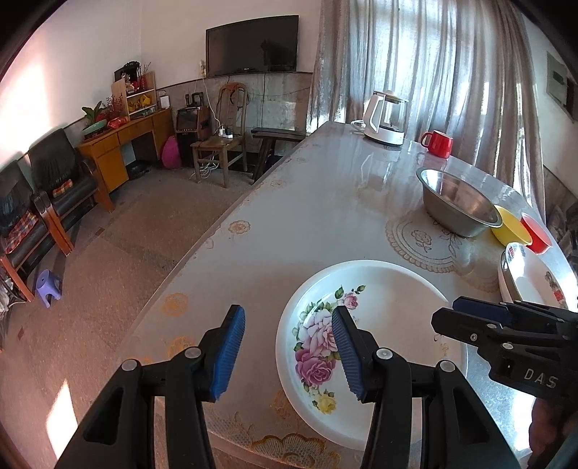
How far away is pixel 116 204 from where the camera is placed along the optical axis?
1.768 m

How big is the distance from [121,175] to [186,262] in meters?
2.478

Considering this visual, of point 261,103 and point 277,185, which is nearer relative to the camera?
point 277,185

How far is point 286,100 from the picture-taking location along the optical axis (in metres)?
1.700

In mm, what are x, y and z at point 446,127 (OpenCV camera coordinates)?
(1296, -1014, 1244)

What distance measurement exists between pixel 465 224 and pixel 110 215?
2446 millimetres

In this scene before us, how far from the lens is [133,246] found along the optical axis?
1350 millimetres

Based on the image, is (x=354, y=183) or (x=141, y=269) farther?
(x=141, y=269)

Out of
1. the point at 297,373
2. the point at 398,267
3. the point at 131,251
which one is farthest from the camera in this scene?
the point at 131,251

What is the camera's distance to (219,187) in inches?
75.92

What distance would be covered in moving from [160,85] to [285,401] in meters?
3.177

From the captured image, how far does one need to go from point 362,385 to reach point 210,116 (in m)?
2.557

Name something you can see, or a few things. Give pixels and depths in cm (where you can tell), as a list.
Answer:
- desk (307,217): 27.7 cm
- yellow bowl (511,229)

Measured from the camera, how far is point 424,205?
309 millimetres

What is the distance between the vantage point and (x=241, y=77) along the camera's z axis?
162.3 centimetres

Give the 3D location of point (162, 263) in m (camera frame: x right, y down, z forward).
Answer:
(-0.797, 0.074, 1.262)

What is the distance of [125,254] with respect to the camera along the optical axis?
4.244 ft

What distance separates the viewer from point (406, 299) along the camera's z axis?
0.572ft
